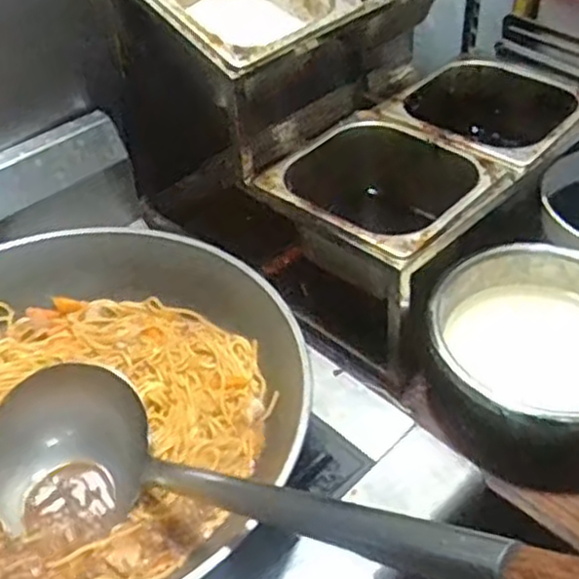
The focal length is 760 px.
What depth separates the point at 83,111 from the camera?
29.23 inches

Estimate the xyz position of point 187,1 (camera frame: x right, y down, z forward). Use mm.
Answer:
(-104, -293, 773)

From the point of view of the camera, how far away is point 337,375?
0.66 meters

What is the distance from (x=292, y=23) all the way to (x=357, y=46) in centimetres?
29.9

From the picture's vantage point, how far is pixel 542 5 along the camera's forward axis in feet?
3.14

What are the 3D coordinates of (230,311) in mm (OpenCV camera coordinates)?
(-48, 18, 630)

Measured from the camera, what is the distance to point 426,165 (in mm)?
727

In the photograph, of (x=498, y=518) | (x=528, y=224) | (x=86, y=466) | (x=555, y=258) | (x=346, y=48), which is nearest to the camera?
(x=86, y=466)

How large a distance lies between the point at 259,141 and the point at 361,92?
18.5cm

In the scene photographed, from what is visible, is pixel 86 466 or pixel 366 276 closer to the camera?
pixel 86 466

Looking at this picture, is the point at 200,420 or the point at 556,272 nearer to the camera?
the point at 200,420

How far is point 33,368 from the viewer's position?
1.990 feet

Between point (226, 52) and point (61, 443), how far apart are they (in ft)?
1.09

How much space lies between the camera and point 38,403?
1.780ft

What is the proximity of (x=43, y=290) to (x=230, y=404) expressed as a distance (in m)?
0.21

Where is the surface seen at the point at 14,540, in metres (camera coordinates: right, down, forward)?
(-0.186, 0.170, 0.527)

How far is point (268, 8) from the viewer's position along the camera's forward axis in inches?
30.09

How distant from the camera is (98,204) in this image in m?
0.75

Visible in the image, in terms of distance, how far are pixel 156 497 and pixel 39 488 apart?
81 mm

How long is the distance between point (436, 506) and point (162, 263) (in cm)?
30.0

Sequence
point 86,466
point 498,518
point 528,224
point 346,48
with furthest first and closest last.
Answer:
1. point 346,48
2. point 528,224
3. point 498,518
4. point 86,466

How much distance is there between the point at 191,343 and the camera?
2.058 feet

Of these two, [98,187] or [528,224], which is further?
[528,224]
